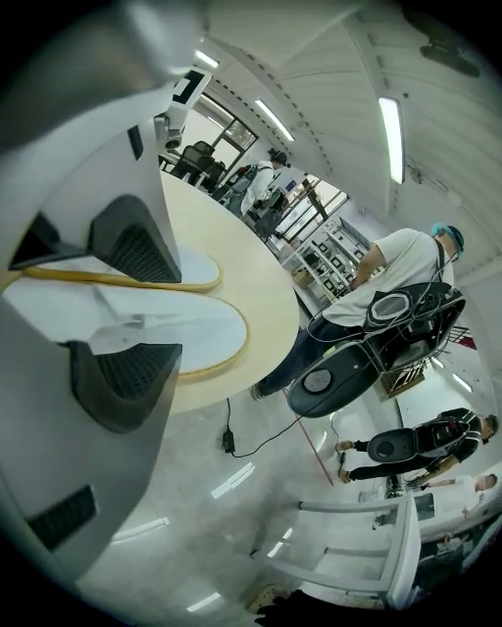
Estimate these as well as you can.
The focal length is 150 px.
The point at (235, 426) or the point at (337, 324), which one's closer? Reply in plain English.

Between the point at (337, 324) and the point at (235, 426), the one more in the foreground is the point at (337, 324).

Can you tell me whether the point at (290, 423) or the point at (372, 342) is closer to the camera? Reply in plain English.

Looking at the point at (290, 423) and the point at (372, 342), the camera sits closer to the point at (372, 342).

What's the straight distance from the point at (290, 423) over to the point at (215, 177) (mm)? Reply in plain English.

The 3D distance between the point at (290, 423) and the point at (215, 177) comes to 5117 millimeters.

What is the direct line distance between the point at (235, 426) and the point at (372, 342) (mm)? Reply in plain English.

Going straight from the point at (235, 426) to the point at (372, 342) covers 906 millimeters.

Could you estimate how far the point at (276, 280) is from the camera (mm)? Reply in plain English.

The photo places the point at (276, 280) at a depth of 506 millimeters.

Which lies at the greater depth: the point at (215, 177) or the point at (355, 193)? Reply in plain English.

Of the point at (215, 177) and the point at (355, 193), the more distant from the viewpoint is the point at (215, 177).

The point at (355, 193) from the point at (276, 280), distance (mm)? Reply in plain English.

The straight-line distance between the point at (355, 193) and the point at (276, 280) is 4234 millimeters.

